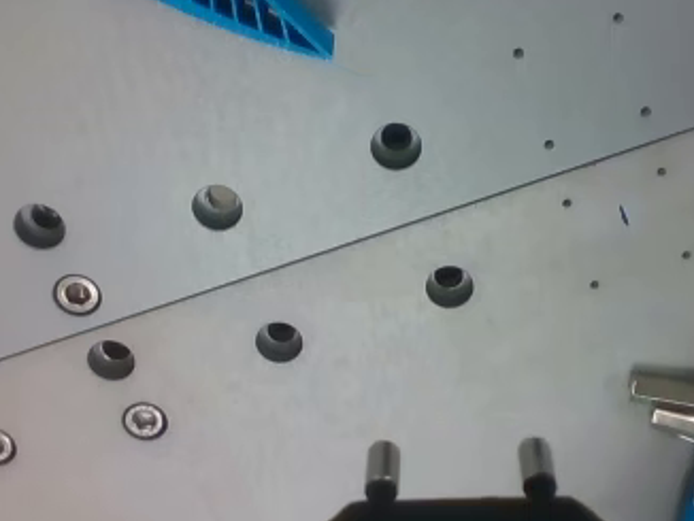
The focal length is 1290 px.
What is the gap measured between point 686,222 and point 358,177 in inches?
4.84

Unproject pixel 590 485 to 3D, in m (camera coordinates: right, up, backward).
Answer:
(0.100, -0.093, -0.525)

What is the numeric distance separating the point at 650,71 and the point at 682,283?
86 mm

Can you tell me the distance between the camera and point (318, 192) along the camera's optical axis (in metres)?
0.475

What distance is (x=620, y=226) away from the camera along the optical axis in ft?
1.561

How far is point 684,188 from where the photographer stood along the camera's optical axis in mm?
469

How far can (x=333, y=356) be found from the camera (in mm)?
504

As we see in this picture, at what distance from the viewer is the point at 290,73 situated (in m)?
0.456

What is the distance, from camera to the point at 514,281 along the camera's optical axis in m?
0.487

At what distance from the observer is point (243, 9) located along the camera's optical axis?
1.376 feet

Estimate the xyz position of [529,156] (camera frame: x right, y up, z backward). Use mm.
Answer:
(66, 38, -465)

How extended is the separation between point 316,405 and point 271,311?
0.147 ft

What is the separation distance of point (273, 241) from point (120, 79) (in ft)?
0.261

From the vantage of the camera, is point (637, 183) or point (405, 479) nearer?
point (637, 183)

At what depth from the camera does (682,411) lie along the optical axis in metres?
0.497

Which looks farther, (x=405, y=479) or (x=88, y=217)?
(x=405, y=479)

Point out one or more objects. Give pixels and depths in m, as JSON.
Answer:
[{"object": "grey desk", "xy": [388, 13], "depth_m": 0.445}]

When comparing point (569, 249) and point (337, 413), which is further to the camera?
point (337, 413)
